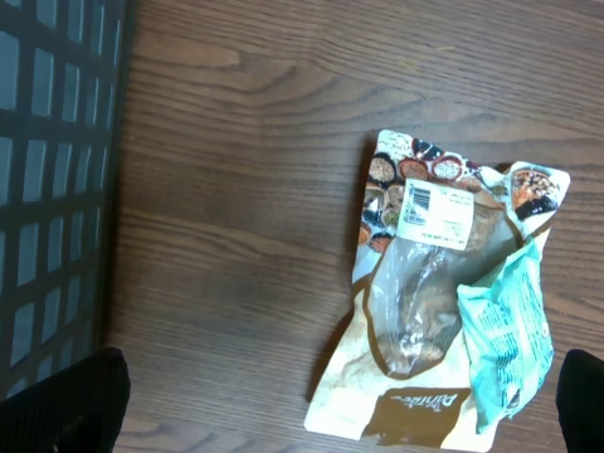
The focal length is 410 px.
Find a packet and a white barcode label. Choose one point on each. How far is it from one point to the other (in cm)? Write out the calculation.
Packet: at (438, 369), depth ≈ 29.4 cm
White barcode label: at (434, 222), depth ≈ 27.5 cm
Offset in the image plane ≈ 10.6 cm
Depth offset = 29.4 - 27.5 = 1.9 cm
Total distance = sqrt(offset in the image plane^2 + depth offset^2) = sqrt(10.6^2 + 1.9^2) = 10.8 cm
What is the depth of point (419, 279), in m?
0.282
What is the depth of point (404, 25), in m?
0.286
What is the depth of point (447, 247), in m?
0.281
